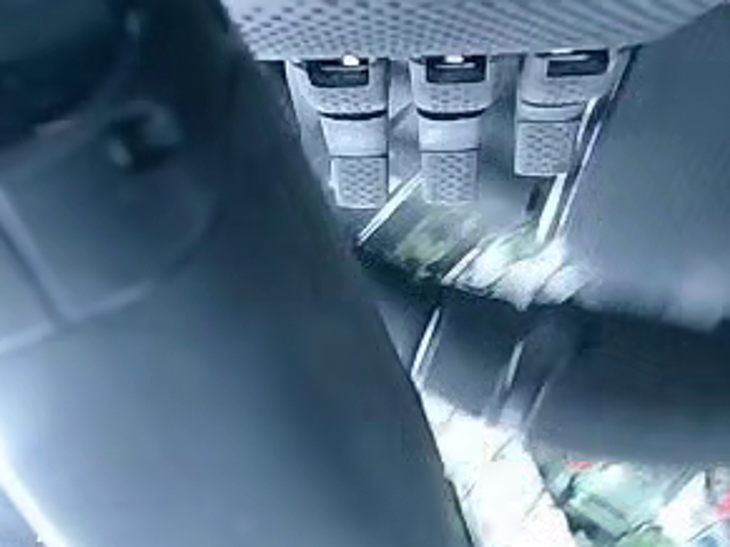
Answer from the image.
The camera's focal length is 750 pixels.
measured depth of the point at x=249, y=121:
6.2 centimeters
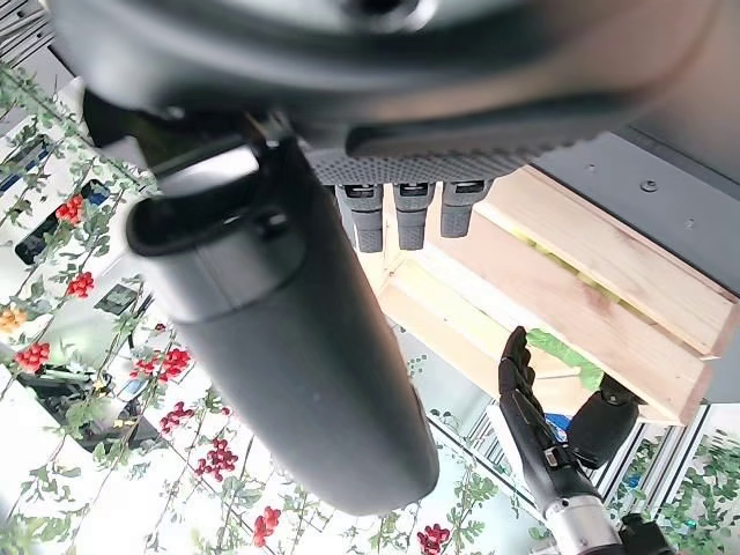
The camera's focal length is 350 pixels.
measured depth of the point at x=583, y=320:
34.9 centimeters
